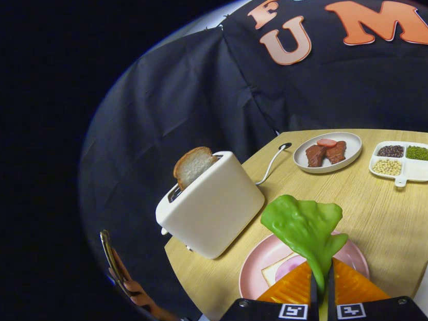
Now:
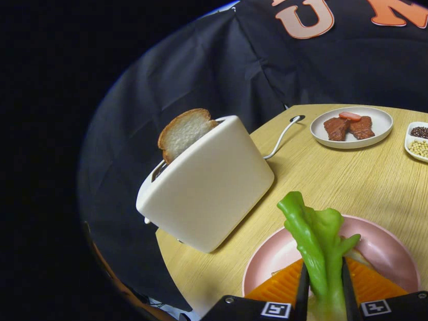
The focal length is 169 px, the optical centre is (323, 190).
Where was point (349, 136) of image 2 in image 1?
[326, 161]
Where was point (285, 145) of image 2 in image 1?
[273, 171]
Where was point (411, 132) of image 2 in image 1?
[378, 152]
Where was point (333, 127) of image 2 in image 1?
[312, 154]
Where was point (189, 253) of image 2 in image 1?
[198, 259]
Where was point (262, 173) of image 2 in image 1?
[255, 196]
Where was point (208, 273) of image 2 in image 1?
[213, 275]
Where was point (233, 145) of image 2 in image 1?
[231, 175]
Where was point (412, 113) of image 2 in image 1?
[384, 132]
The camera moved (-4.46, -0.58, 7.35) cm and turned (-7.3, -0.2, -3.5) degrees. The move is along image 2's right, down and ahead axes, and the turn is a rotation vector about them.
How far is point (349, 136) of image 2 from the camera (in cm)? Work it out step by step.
In image 1: (326, 161)
Lens distortion: too large to triangulate
Depth ≈ 36.6 cm
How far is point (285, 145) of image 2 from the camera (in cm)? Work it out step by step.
In image 1: (273, 171)
Lens distortion: too large to triangulate
Depth ≈ 42.0 cm
